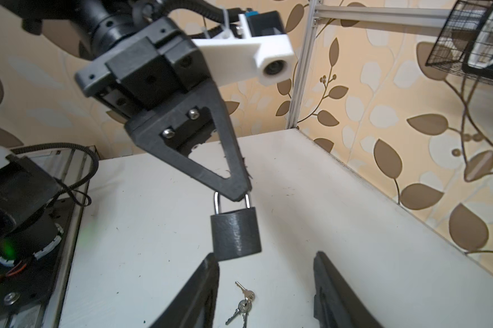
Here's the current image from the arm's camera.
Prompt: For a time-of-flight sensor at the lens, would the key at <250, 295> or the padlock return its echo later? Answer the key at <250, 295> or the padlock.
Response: the key

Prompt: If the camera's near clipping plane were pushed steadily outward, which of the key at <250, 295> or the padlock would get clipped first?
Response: the padlock

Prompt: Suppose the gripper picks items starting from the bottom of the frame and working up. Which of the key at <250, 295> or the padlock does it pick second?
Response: the padlock

